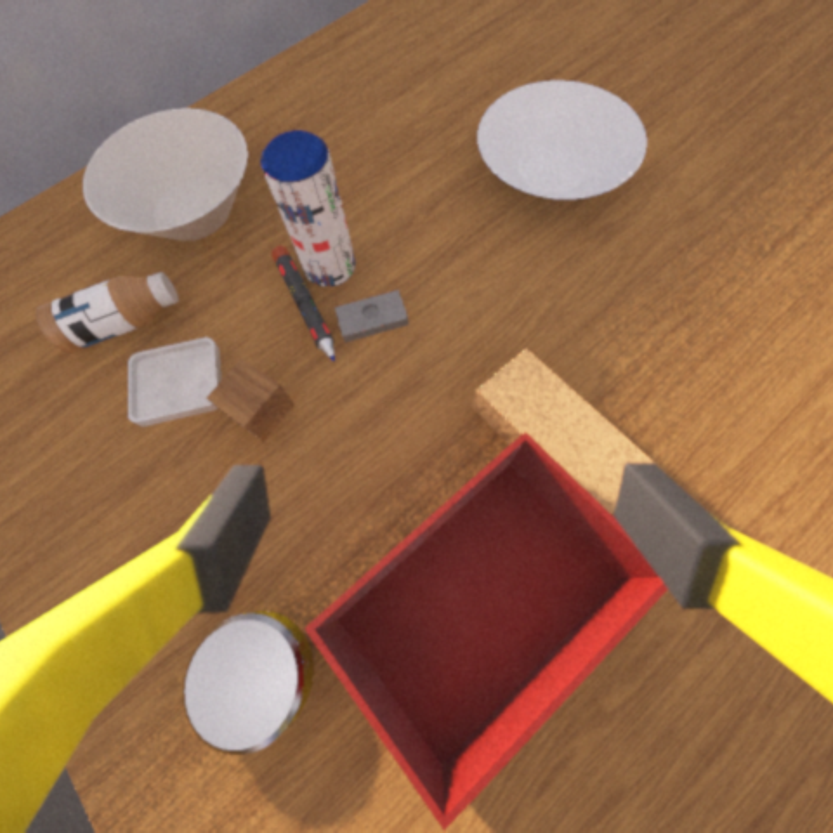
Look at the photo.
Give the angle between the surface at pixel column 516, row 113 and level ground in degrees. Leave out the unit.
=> 39
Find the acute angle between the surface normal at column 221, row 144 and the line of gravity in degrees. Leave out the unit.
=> 54
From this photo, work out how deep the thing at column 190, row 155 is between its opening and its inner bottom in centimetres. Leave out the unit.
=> 5.2
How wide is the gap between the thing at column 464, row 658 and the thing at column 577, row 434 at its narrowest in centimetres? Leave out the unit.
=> 0.9
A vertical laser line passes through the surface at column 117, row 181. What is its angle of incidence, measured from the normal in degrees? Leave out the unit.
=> 54
